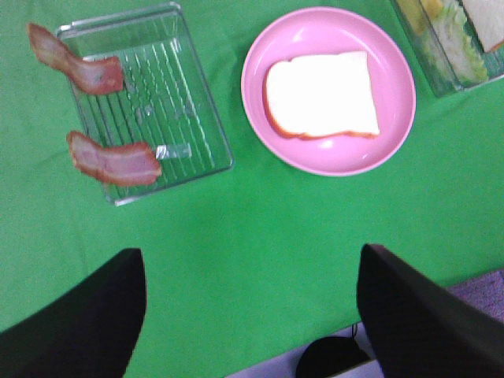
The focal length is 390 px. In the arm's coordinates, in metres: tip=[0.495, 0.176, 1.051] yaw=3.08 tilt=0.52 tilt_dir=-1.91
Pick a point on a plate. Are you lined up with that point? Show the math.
Plate: pixel (317, 29)
Where the gripper would land: (199, 238)
Error right in the image ≈ 0.138 m
Error up in the image ≈ 0.256 m
Image right, in the arm's axes = (cos(yaw), sin(yaw)) = (cos(3.08), sin(3.08)) = (-0.998, 0.062)
Image up, in the arm's axes = (-sin(yaw), cos(yaw)) = (-0.062, -0.998)
Move = error right × image right + error up × image up = 0.138 × (-0.998, 0.062) + 0.256 × (-0.062, -0.998) = (-0.154, -0.247) m
Target = tip + move = (0.495, 0.176) + (-0.154, -0.247) = (0.341, -0.071) m
Distance to move = √((-0.154)² + (-0.247)²) = 0.291 m
Lined up (within 0.02 m)? 0.291 ≥ 0.02, so no
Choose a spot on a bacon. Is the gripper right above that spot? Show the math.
Bacon: pixel (98, 76)
Where the gripper would land: (199, 238)
Error right in the image ≈ -0.116 m
Error up in the image ≈ 0.178 m
Image right, in the arm's axes = (cos(yaw), sin(yaw)) = (cos(3.08), sin(3.08)) = (-0.998, 0.062)
Image up, in the arm's axes = (-sin(yaw), cos(yaw)) = (-0.062, -0.998)
Move = error right × image right + error up × image up = -0.116 × (-0.998, 0.062) + 0.178 × (-0.062, -0.998) = (0.105, -0.185) m
Target = tip + move = (0.495, 0.176) + (0.105, -0.185) = (0.600, -0.009) m
Distance to move = √(0.105² + (-0.185)²) = 0.213 m
Lined up (within 0.02 m)? 0.213 ≥ 0.02, so no
